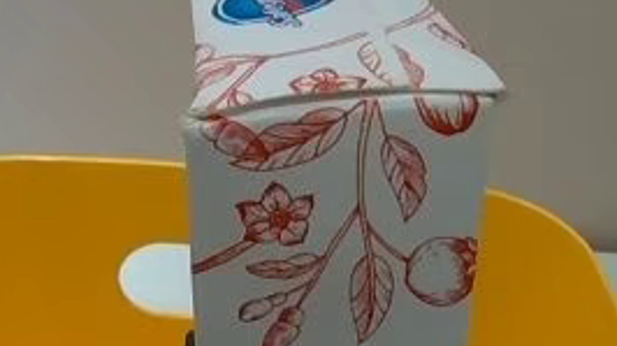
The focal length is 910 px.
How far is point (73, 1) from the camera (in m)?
0.39
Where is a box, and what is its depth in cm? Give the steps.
Position in the image: (330, 279)
Edges: (191, 253), (476, 240)
Size in the image = √((476 − 191)² + (253 − 240)²) = 285 px
True size ≈ 3.5 cm
Distance from the camera = focal length × true size / size in the image = 910 × 3.5 / 285 = 11.2 cm
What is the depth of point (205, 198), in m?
0.11
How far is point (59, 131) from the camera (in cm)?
42.9
